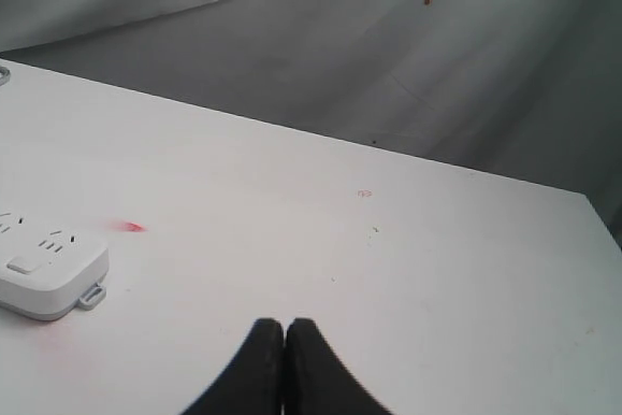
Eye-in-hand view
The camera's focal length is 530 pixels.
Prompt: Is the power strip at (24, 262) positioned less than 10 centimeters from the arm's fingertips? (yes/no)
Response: no

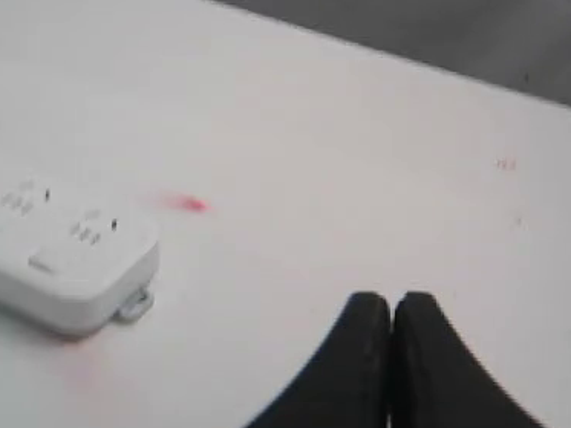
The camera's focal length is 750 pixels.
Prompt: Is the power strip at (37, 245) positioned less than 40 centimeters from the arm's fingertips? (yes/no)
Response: yes

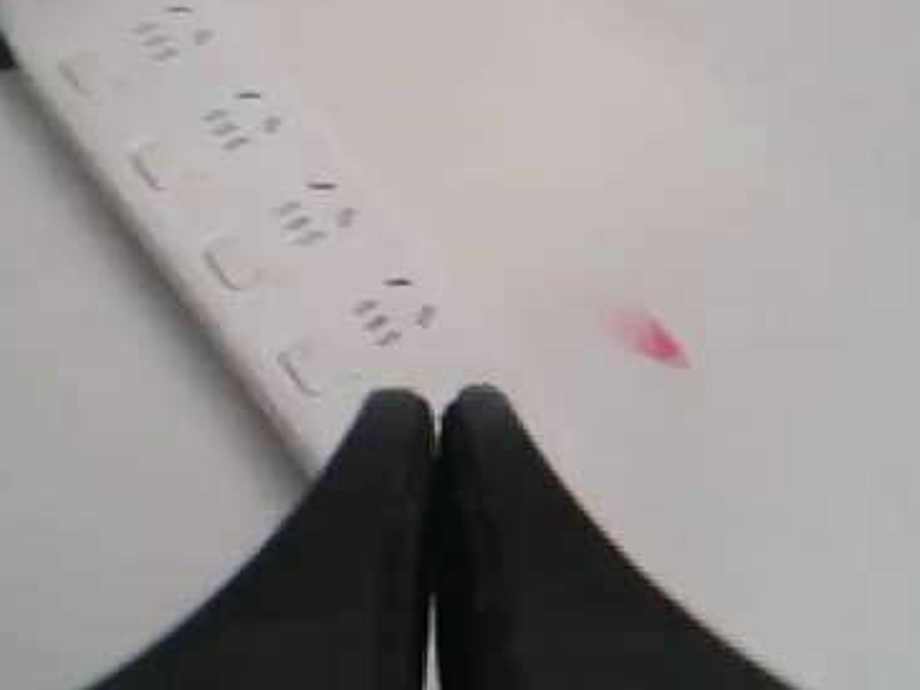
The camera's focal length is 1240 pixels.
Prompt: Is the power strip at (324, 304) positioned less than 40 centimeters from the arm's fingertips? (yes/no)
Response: yes

